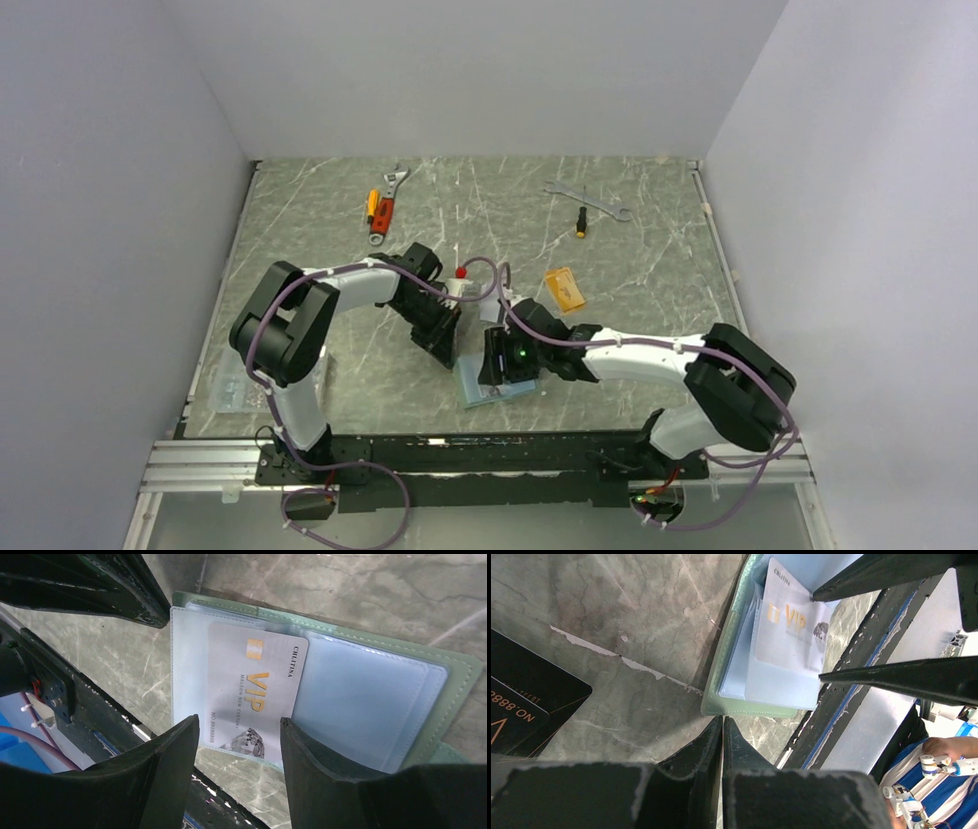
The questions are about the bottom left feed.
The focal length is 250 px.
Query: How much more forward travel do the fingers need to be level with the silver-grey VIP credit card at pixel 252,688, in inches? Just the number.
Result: 0.6
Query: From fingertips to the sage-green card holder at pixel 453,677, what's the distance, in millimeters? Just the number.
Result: 107
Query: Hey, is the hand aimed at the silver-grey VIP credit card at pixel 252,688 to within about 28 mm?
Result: Yes
